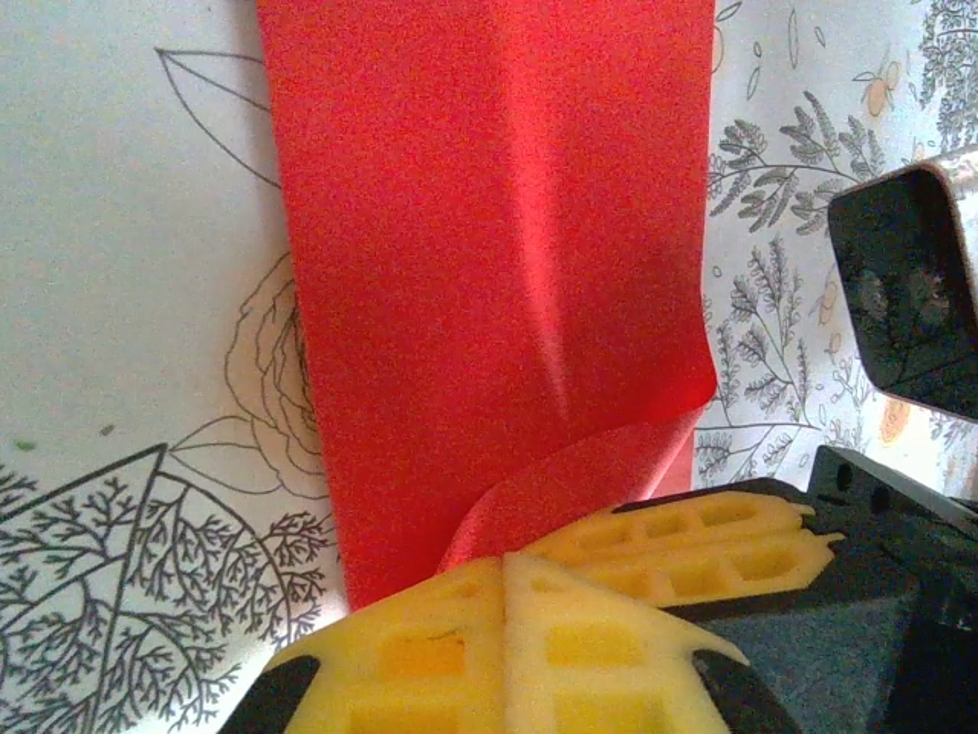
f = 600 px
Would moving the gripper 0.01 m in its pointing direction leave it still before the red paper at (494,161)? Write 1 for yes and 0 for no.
1
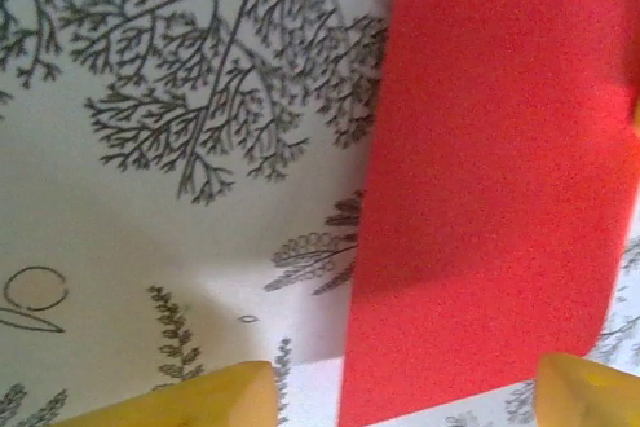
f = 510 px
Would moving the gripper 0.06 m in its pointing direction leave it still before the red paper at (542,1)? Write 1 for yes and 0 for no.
0
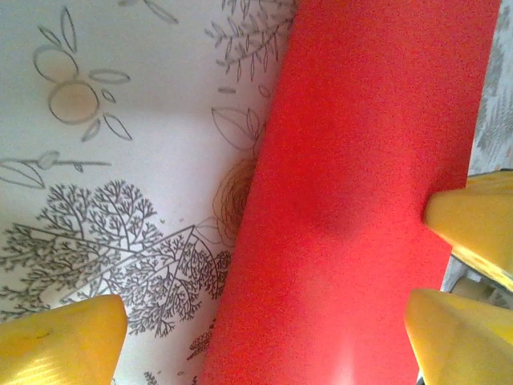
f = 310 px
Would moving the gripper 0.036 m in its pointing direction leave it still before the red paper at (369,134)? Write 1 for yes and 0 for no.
1
